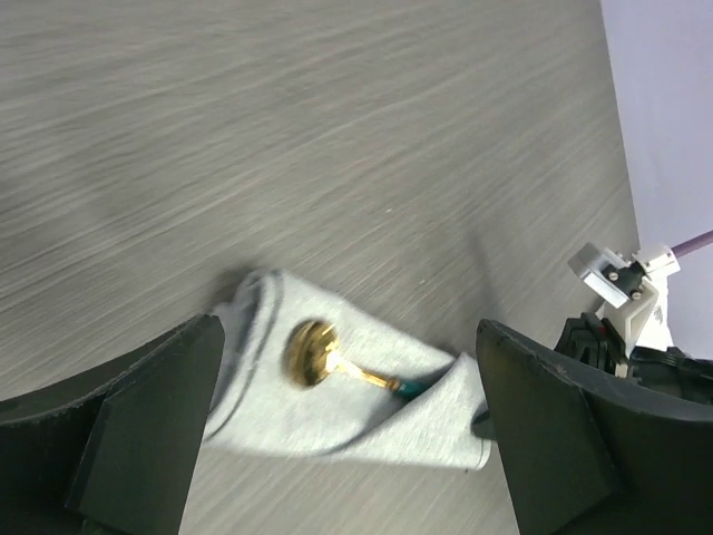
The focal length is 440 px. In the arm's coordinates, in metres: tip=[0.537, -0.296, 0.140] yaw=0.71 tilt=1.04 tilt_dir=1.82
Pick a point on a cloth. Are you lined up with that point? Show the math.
Cloth: at (345, 417)
Spot straight below the gripper: (227, 305)
Offset right in the picture ≈ 0.074 m
Offset up in the picture ≈ -0.074 m
Picture right, in the arm's axes = (cos(yaw), sin(yaw)) = (cos(0.71), sin(0.71)) = (0.758, 0.652)
Picture up, in the arm's axes = (-sin(yaw), cos(yaw)) = (-0.652, 0.758)
Move = offset right · picture right + offset up · picture up = 0.074 · (0.758, 0.652) + (-0.074) · (-0.652, 0.758) = (0.104, -0.008) m
Target = tip + move = (0.537, -0.296) + (0.104, -0.008) = (0.641, -0.304) m
Length of the move = √(0.104² + (-0.008)²) = 0.104 m
Lined up (within 0.02 m)? 0.104 ≥ 0.02, so no
